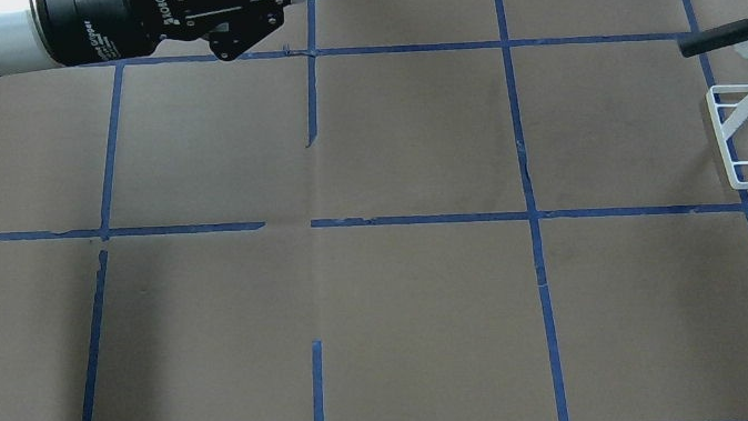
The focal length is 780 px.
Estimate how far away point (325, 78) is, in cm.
96.1
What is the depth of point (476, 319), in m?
0.83
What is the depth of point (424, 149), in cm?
91.6
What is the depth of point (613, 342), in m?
0.81
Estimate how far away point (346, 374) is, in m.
0.81
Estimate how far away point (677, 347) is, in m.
0.80
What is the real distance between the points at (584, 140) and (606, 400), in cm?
30.5
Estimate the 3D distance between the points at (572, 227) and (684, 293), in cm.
13.4
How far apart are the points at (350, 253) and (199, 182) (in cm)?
19.9
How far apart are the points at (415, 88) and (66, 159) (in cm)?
43.5
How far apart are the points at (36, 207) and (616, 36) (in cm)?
73.7
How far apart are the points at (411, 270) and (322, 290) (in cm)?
10.1
